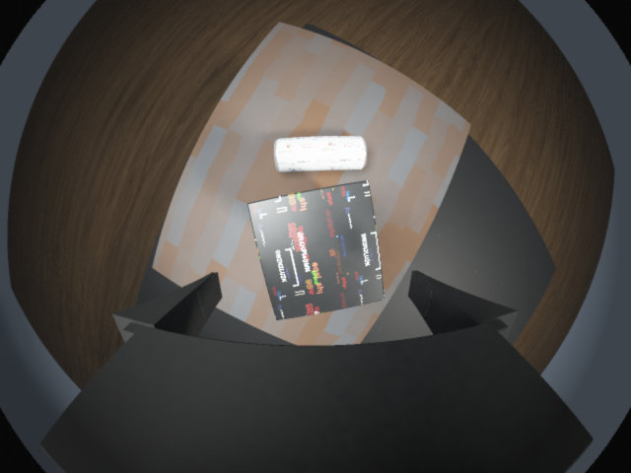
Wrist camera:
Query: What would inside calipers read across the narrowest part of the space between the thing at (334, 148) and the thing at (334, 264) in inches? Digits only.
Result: 1.4
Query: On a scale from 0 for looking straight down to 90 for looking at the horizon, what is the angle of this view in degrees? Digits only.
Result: 9
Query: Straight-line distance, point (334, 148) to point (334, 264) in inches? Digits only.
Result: 8.4
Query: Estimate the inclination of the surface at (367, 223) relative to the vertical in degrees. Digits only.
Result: 90
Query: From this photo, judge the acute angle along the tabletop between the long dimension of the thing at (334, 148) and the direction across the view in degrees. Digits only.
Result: 3
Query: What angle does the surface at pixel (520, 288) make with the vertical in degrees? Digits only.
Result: 90
